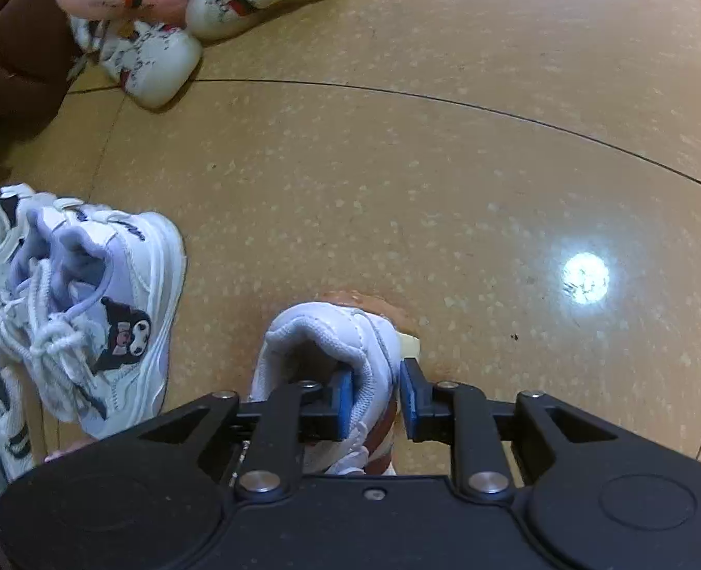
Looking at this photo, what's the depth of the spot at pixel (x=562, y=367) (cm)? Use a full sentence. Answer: Measured from the camera, the spot at pixel (x=562, y=367) is 17 centimetres away.
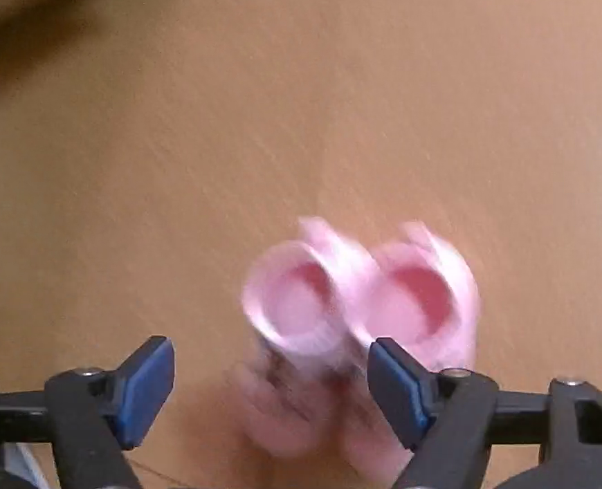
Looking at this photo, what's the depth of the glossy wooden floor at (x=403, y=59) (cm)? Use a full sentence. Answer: Measured from the camera, the glossy wooden floor at (x=403, y=59) is 33 centimetres away.
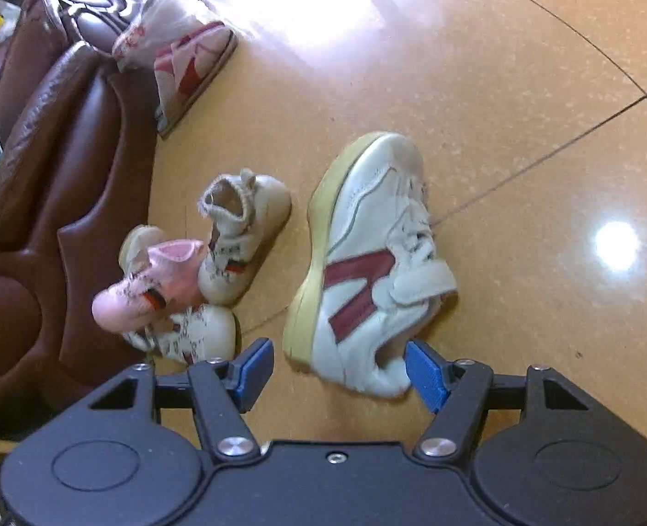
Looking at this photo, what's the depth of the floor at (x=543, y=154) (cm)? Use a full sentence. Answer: Measured from the camera, the floor at (x=543, y=154) is 17 centimetres away.
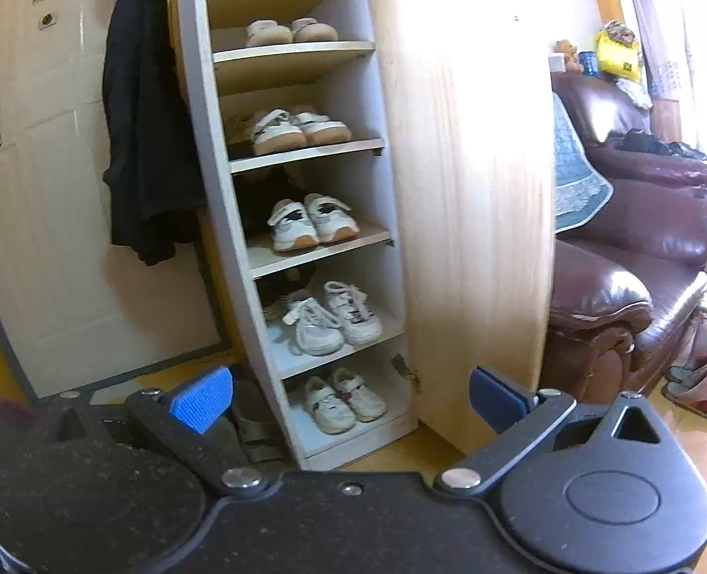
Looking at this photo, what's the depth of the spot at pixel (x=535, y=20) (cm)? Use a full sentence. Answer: Measured from the camera, the spot at pixel (x=535, y=20) is 28 centimetres away.
